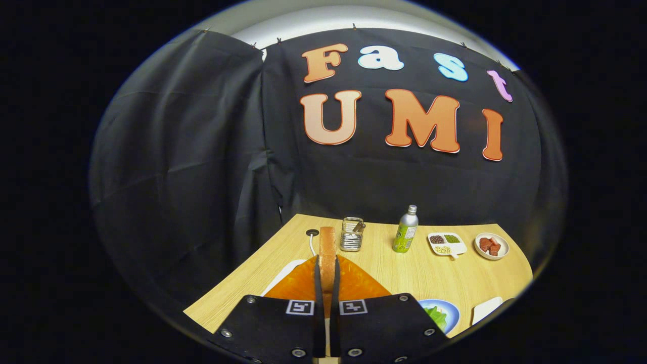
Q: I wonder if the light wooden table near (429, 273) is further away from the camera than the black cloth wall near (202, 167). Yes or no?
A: No
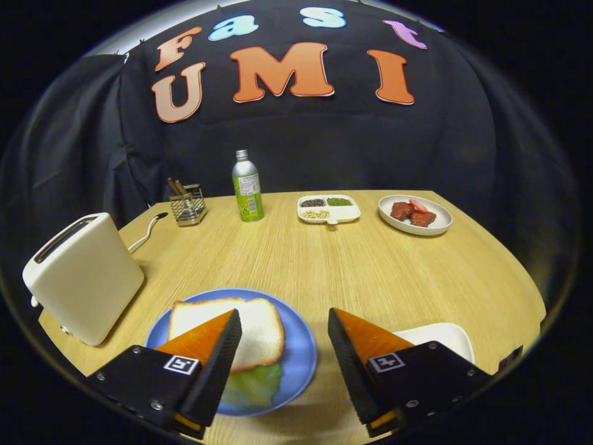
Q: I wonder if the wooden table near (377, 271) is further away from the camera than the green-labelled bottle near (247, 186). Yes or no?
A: No
